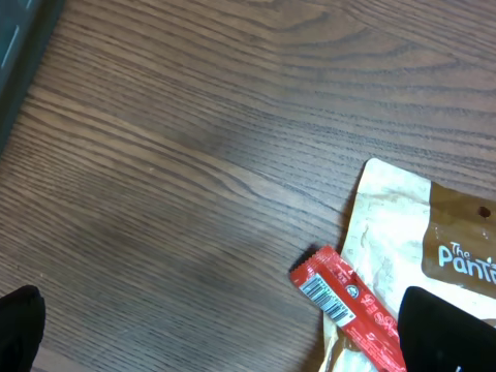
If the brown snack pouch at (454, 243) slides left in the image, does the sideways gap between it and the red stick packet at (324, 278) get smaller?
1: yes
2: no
1
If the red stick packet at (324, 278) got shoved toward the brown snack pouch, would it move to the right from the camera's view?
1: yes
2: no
1
